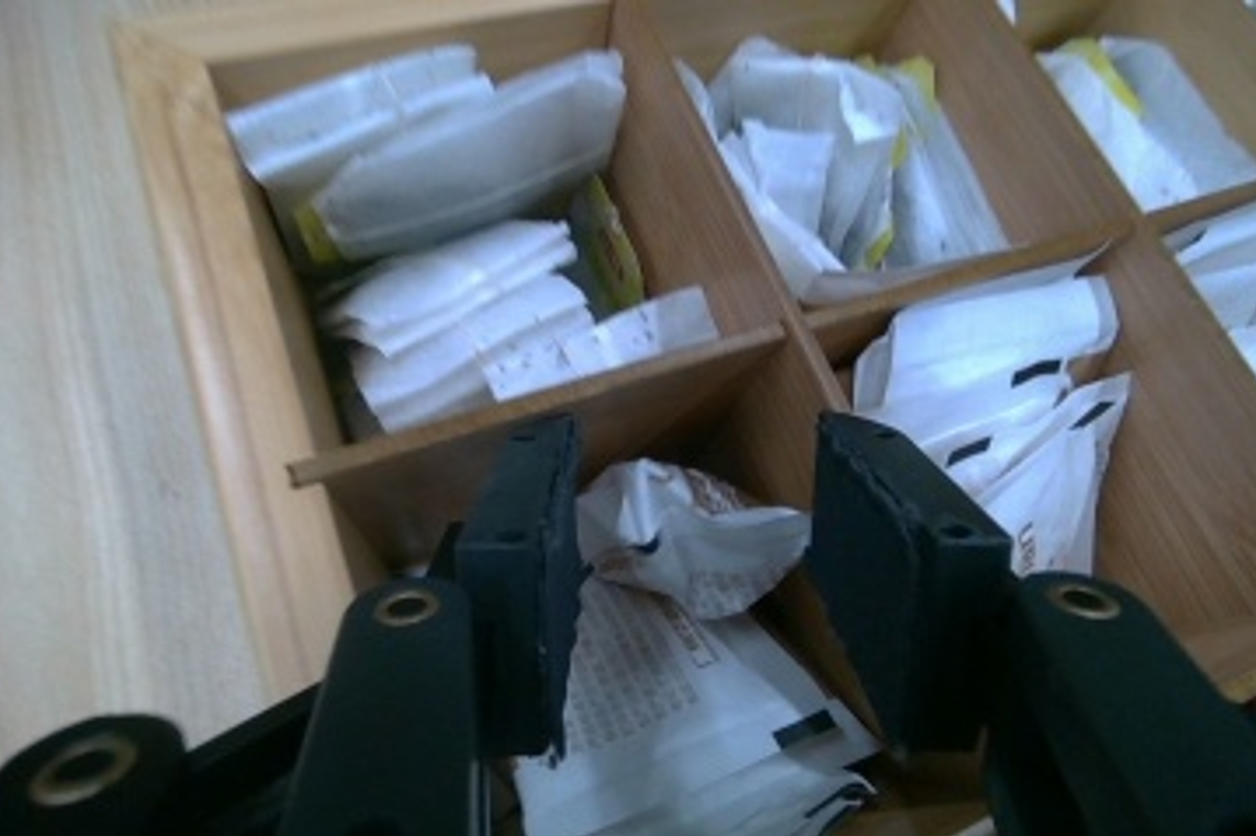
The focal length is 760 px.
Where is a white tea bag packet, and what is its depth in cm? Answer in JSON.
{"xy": [673, 536], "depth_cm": 11.7}
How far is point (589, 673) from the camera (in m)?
0.122
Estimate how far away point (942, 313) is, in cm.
12.3
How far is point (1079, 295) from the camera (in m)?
0.134
